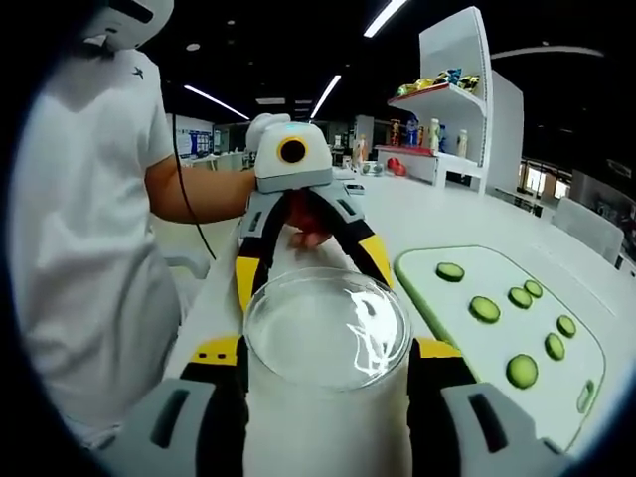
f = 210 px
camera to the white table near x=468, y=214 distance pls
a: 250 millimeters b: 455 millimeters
b

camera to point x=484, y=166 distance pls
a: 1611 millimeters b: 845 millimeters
b

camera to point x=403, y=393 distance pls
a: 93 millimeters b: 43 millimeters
a

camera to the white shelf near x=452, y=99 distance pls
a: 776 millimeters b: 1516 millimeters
a

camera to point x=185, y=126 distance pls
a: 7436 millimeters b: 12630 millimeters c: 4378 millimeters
c

